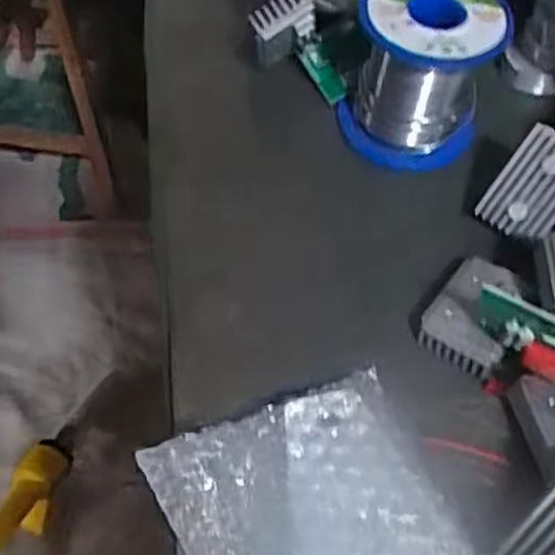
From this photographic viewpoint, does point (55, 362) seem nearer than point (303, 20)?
No

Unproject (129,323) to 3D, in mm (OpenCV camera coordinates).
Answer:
(-229, 71, 1185)

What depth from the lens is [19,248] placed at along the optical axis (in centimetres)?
133.3

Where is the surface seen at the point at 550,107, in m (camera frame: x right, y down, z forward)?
(0.145, -0.090, 0.422)

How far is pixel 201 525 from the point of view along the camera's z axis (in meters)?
0.243

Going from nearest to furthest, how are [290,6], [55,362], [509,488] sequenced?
[509,488]
[290,6]
[55,362]

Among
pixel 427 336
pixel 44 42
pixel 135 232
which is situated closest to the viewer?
pixel 427 336

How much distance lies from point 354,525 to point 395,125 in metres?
0.200

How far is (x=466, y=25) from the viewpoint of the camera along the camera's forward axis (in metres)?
0.341

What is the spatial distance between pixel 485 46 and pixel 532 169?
0.057 m

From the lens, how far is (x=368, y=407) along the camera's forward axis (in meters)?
0.285

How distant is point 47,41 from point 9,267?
2.050 feet

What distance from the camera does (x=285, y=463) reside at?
10.47 inches

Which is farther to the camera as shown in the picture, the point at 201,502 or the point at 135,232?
the point at 135,232

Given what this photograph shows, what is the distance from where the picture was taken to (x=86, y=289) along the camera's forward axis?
135.2 cm

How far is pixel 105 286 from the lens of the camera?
1.352 metres

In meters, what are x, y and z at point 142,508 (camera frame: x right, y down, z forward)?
(-0.188, 0.321, 1.057)

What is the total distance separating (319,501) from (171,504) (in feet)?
0.161

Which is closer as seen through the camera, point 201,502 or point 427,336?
point 201,502

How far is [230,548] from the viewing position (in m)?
0.238

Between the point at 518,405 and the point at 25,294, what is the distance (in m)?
1.193

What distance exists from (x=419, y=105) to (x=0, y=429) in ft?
3.079

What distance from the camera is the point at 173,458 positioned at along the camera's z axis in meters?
0.261
